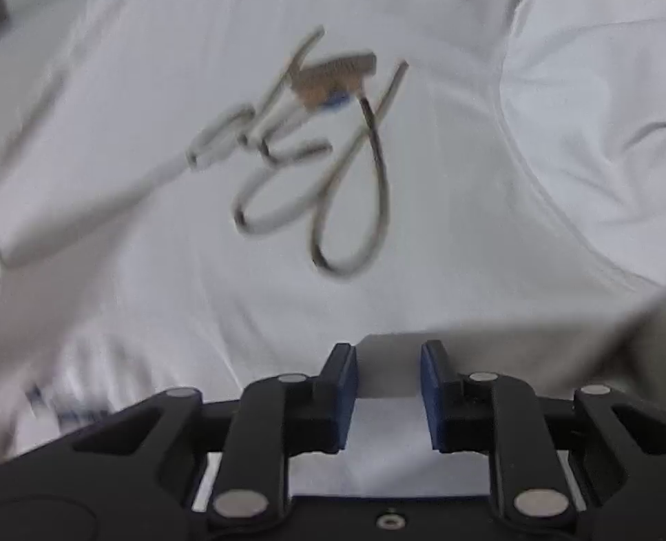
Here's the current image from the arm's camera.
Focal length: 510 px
I need to know which is nearer the camera, the spot at pixel (664, 218) or the spot at pixel (408, 524).
=> the spot at pixel (408, 524)
I want to know how far the spot at pixel (153, 192) is from the camera.
=> 26.2 cm
The spot at pixel (121, 304) is how far from the camera?
=> 21.9 cm
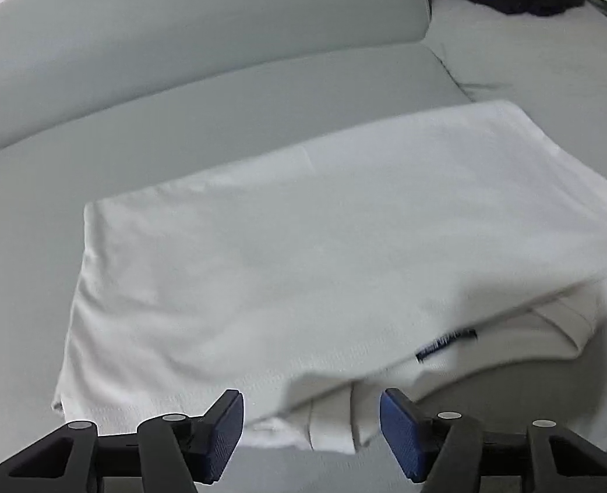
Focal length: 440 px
I need to know which is nearer the camera, the spot at pixel (449, 171) or the spot at pixel (91, 154).
=> the spot at pixel (449, 171)
I want to know how far the spot at pixel (272, 83) is from the camera.
=> 54.8 cm
The spot at pixel (470, 161) is how far from the camera?
=> 36.2 cm
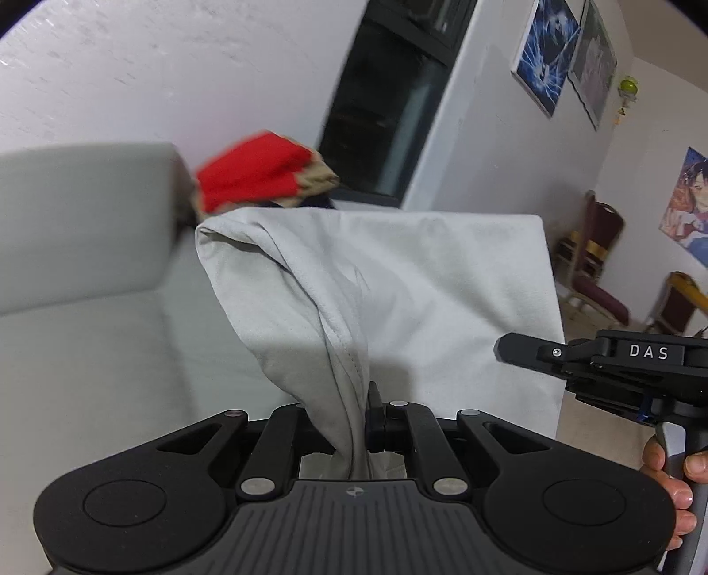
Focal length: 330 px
I need to know which is nearer the camera, the spot at pixel (455, 150) or the spot at pixel (294, 121).
=> the spot at pixel (294, 121)
I want to know how far the spot at pixel (103, 132) is from the camera.
=> 42.4 cm
The spot at pixel (125, 120) is how far from the camera?
=> 44.0 cm
